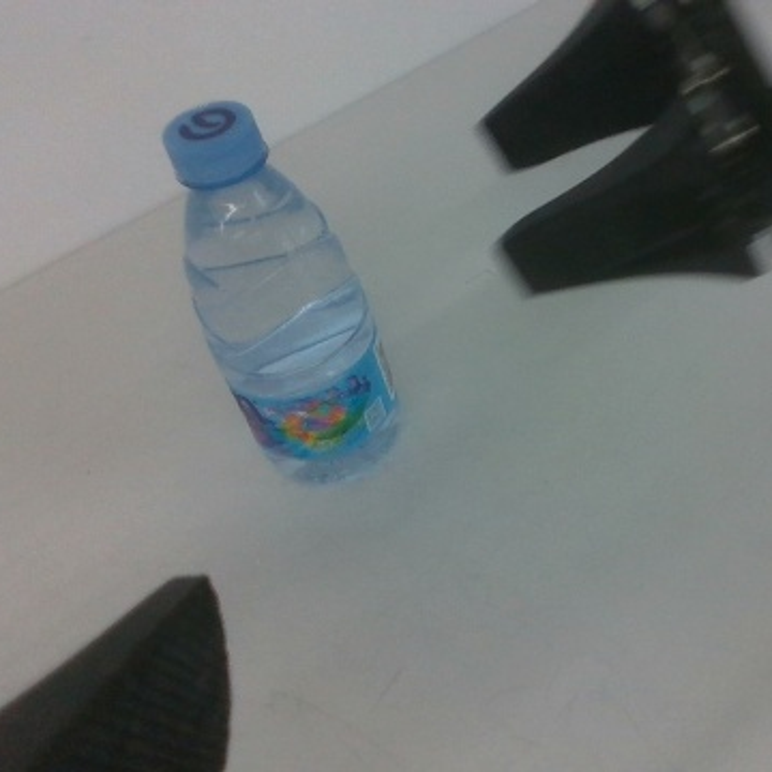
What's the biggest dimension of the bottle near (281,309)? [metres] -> 0.163
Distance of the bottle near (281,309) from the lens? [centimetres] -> 35.8
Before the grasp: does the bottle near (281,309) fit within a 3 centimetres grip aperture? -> No
